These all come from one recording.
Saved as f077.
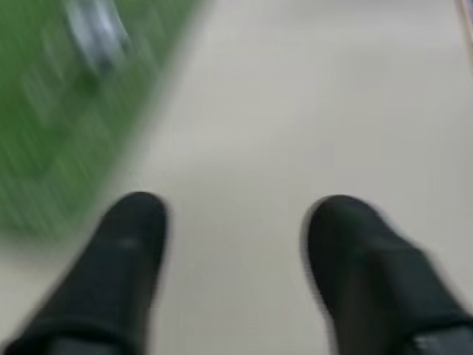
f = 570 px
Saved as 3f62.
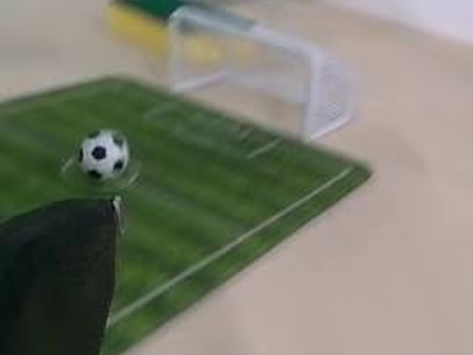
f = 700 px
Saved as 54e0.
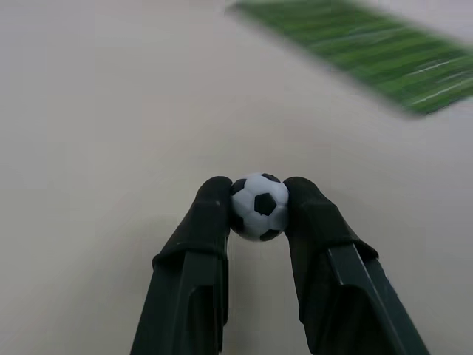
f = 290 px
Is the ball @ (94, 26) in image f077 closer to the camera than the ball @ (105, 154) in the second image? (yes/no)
yes

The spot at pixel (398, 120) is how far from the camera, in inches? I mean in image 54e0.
7.5

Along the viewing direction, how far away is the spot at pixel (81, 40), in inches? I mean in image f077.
8.2

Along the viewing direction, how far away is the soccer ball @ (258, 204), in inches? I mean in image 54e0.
3.3

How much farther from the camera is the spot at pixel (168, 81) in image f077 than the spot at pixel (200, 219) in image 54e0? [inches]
5.5

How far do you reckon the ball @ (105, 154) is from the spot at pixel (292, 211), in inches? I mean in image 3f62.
3.7

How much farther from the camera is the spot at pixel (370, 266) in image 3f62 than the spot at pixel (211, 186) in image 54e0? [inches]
8.6

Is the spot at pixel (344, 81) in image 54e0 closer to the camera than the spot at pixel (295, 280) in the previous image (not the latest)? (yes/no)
yes

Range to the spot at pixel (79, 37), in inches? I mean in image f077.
8.2

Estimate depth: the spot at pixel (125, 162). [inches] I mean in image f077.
6.9

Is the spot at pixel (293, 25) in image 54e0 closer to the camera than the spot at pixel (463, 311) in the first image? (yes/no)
no

